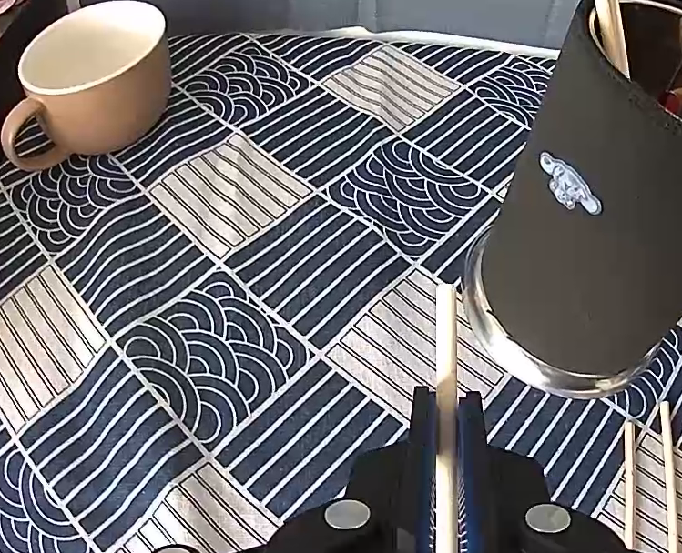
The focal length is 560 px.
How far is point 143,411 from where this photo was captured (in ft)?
0.81

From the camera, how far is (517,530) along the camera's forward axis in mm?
76

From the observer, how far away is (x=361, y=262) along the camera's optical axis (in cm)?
29.7

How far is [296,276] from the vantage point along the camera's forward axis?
0.29 meters

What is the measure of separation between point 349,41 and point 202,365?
0.927 ft

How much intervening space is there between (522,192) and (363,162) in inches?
5.59

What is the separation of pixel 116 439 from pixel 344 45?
32.5cm

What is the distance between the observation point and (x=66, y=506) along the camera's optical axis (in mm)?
220

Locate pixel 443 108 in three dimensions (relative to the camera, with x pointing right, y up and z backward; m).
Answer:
(0.070, 0.118, -0.375)

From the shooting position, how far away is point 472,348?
27.4cm

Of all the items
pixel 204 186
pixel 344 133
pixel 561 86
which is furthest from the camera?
pixel 344 133

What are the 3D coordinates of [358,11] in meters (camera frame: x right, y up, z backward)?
(0.007, 0.205, -0.401)

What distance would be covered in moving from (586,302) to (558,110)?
0.263ft

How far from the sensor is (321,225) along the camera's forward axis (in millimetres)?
312

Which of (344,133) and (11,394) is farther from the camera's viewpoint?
(344,133)

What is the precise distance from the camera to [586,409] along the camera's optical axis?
0.26 meters

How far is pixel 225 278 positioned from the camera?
291mm

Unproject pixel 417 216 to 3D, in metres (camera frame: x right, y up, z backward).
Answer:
(0.044, 0.035, -0.321)

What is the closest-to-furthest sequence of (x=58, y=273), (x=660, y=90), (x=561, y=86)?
(x=561, y=86)
(x=660, y=90)
(x=58, y=273)

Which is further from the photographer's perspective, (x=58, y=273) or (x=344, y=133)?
(x=344, y=133)

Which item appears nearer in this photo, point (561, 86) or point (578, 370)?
point (561, 86)

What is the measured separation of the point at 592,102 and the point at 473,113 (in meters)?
0.22

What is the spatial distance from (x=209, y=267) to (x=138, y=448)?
0.339 ft
